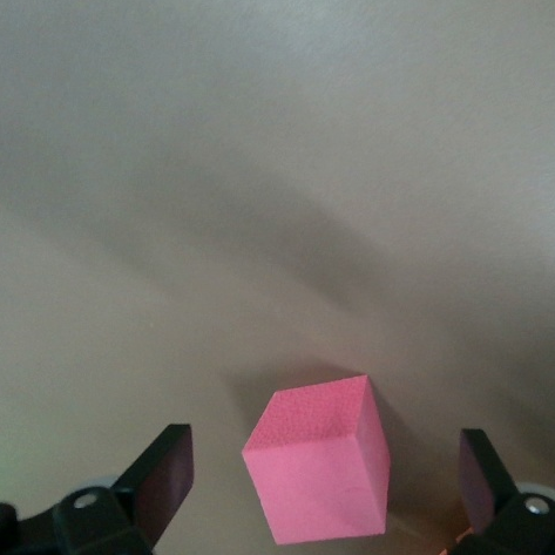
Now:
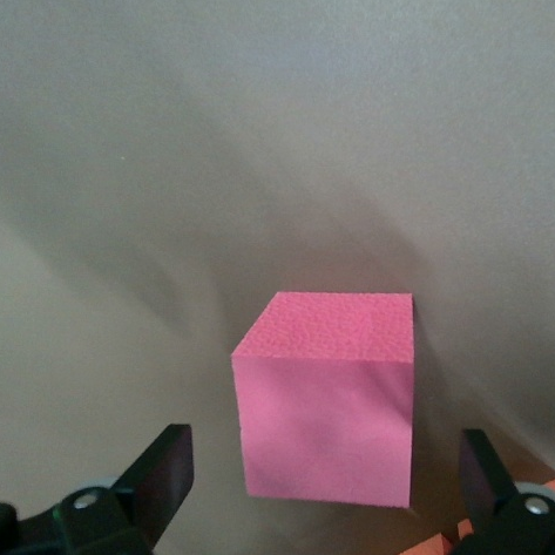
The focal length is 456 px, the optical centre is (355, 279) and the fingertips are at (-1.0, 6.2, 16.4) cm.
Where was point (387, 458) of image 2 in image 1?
[359, 503]
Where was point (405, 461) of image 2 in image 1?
[371, 503]
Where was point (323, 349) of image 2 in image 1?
[299, 436]
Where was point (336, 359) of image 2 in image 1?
[307, 442]
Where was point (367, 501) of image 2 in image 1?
[356, 534]
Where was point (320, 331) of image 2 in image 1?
[299, 421]
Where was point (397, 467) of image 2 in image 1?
[366, 508]
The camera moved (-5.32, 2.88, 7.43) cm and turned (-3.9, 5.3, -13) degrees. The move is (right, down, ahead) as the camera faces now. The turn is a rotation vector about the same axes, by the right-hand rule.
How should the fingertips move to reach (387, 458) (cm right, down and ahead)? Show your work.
In image 1: (359, 503)
Lens distortion: small
Without the rotation = (359, 503) rotated by (3.9, -5.3, 13) degrees = (272, 458)
Parallax in x = 272 - 387 = -115 px
Pixels from centre = 272 - 355 = -83 px
Depth = (focal length · move right - pixels from centre · move ahead) / parallax = (456 · (-5.32) - (-83) · 7.43) / (-115) = (-2425.92 - (-616.69)) / (-115) = -1809.23 / (-115) = 15.7 cm
Right of the camera = (x - centre x) · depth / focal length = (387 - 355) · 15.7 / 456 = 1.1 cm
Down from the camera = (y - centre y) · depth / focal length = (458 - 279) · 15.7 / 456 = 6.2 cm
Offset = (right, down, depth) - fingertips = (1.1, 6.2, 15.7) - (-1.0, 6.2, 16.4) = (2.1, 0.0, -0.7) cm
Would the fingertips close on that exact spot? maybe
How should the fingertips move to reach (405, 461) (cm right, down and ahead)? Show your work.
In image 1: (371, 503)
Lens distortion: small
Without the rotation = (371, 503) rotated by (3.9, -5.3, 13) degrees = (283, 460)
Parallax in x = 283 - 405 = -122 px
Pixels from centre = 283 - 355 = -72 px
Depth = (focal length · move right - pixels from centre · move ahead) / parallax = (456 · (-5.32) - (-72) · 7.43) / (-122) = (-2425.92 - (-534.96)) / (-122) = -1890.96 / (-122) = 15.5 cm
Right of the camera = (x - centre x) · depth / focal length = (405 - 355) · 15.5 / 456 = 1.7 cm
Down from the camera = (y - centre y) · depth / focal length = (461 - 279) · 15.5 / 456 = 6.2 cm
Offset = (right, down, depth) - fingertips = (1.7, 6.2, 15.5) - (-1.0, 6.2, 16.4) = (2.7, 0.0, -0.9) cm
Would the fingertips close on that exact spot? maybe
